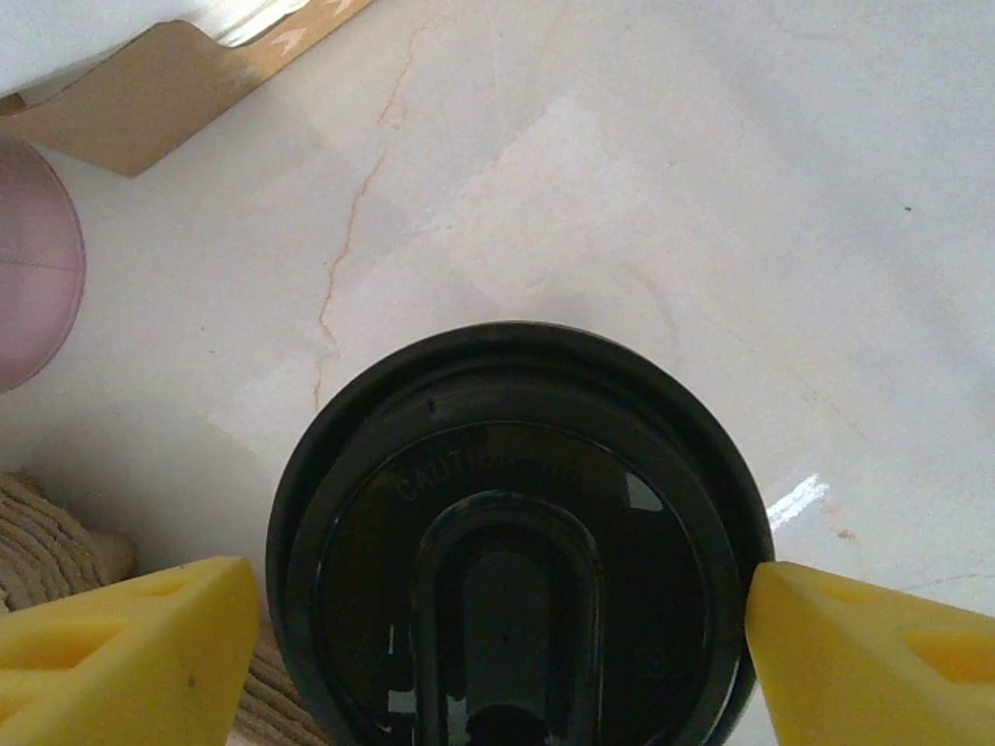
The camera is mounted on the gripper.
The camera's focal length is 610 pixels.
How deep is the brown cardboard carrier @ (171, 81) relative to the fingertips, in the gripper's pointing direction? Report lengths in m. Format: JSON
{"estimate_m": 0.131}
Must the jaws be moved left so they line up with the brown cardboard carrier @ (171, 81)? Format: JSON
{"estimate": true}
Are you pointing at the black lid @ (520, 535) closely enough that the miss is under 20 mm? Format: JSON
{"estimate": true}
